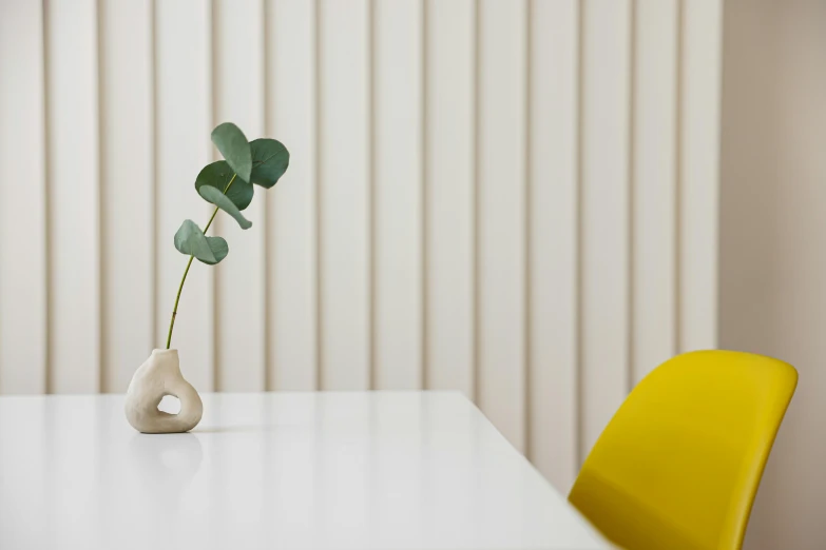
Seen from the camera, the eucalyptus sprig lies at a depth of 1.41 meters.
The estimated depth of point (x=142, y=387) from the camera is 1.37 meters.
Seen from the camera, the white ceramic vase lies at a depth of 1.37 meters.
The distance between the lens and the green eucalyptus leaf at (x=233, y=149) is 1.29 meters.
The estimated depth of the plant stem from the camera is 1.35 meters.
From the lens, point (x=696, y=427) is about 1.36 meters away.
Taking depth into account, the eucalyptus sprig at (x=228, y=194) and the green eucalyptus leaf at (x=233, y=149) are 0.13 meters apart.
